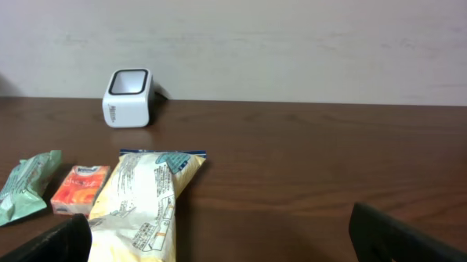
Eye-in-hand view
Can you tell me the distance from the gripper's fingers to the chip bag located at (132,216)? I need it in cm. ~19.2 centimetres
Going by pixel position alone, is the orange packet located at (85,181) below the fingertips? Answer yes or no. no
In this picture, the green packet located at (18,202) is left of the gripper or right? left
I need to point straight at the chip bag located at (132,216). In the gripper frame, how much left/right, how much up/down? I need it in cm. 8.5 centimetres left and 11.0 centimetres down
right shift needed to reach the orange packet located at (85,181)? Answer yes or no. no
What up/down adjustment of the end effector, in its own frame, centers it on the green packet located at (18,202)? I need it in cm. 12.0 centimetres down
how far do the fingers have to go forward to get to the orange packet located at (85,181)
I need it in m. ~0.204 metres
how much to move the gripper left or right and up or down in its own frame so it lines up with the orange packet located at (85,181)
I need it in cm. 16.9 centimetres left and 11.4 centimetres down
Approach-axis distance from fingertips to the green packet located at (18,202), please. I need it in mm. ~167 millimetres
